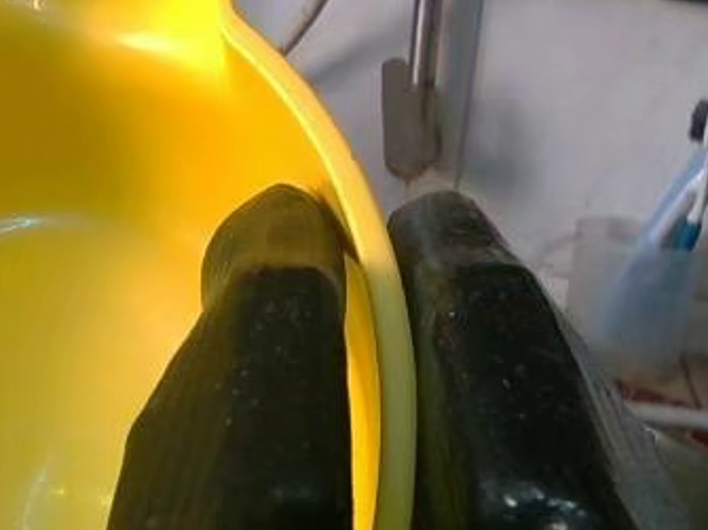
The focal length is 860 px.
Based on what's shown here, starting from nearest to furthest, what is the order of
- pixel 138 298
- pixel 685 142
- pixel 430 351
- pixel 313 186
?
pixel 430 351, pixel 313 186, pixel 138 298, pixel 685 142

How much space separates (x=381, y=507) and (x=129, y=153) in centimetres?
8.3

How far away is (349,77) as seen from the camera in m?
0.528

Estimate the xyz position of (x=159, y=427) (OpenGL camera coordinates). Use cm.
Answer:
(-1.4, -1.2, -6.3)

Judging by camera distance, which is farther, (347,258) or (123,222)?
(123,222)

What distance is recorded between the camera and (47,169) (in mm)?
137

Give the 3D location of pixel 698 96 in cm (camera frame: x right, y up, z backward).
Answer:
(19.5, 9.7, -49.4)

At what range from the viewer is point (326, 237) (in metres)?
0.082

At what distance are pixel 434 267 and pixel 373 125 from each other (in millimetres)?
464

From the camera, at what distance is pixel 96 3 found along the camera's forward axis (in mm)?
124

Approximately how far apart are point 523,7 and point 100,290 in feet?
1.368

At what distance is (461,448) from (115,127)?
0.294 feet

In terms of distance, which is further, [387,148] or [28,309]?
[387,148]

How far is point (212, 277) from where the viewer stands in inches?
3.06

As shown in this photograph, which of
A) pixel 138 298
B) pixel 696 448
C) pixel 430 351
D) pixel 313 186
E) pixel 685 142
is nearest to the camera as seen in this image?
pixel 430 351

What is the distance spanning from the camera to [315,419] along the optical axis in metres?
0.062

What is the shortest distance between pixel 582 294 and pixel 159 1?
40.3 centimetres

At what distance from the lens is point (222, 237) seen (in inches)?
3.26

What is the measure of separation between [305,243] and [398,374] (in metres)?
0.014

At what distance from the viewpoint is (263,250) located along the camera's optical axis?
0.249 feet

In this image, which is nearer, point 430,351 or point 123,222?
point 430,351

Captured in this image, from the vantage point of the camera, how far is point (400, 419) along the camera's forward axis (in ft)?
0.235

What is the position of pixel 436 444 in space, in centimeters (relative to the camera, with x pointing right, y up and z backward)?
(0.6, -1.3, -6.7)
